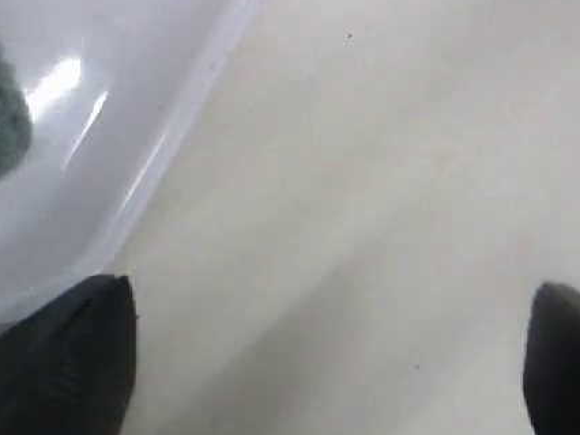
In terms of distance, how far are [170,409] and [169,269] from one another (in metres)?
0.036

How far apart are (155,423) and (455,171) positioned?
11.3cm

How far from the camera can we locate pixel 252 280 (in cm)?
18.6

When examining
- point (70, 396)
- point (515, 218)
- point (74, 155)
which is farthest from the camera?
point (515, 218)

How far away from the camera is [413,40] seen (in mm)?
200

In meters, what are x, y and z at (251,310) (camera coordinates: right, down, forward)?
(-0.010, 0.025, 0.186)

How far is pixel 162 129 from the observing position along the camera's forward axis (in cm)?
17.6

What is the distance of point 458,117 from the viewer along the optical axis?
0.207 meters

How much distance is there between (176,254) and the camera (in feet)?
0.587

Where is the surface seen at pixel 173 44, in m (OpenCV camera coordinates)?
(-0.030, -0.045, 0.175)

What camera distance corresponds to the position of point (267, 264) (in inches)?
7.35

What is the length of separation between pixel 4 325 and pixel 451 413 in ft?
0.423

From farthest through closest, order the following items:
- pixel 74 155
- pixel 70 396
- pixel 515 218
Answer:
pixel 515 218, pixel 74 155, pixel 70 396

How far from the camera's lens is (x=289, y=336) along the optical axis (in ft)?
0.622

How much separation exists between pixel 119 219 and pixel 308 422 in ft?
0.252

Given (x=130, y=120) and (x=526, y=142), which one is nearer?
(x=130, y=120)

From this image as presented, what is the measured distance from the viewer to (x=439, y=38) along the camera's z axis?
0.203 m

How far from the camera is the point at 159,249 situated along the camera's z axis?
7.00 inches

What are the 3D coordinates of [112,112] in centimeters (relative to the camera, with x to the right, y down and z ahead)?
(-4.4, -2.6, 17.0)

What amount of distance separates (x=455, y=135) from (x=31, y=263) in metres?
0.125

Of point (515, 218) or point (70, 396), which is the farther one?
point (515, 218)

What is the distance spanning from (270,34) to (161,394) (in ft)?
0.329
